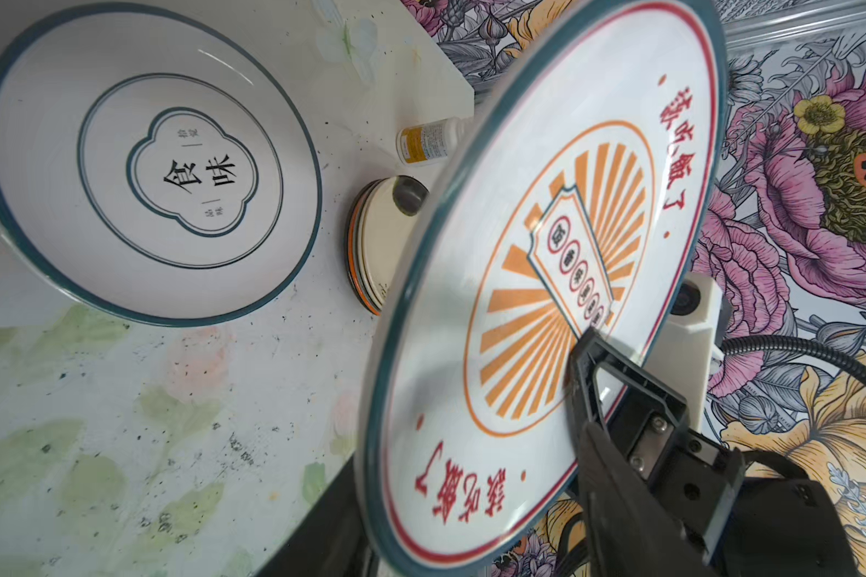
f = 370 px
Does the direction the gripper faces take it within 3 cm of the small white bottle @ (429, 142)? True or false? False
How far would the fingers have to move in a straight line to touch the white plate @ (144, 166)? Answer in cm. 25.5 cm
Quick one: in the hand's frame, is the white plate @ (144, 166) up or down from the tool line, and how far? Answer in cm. Up 2.5 cm
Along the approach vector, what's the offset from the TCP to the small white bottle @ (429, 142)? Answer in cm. 40.6 cm
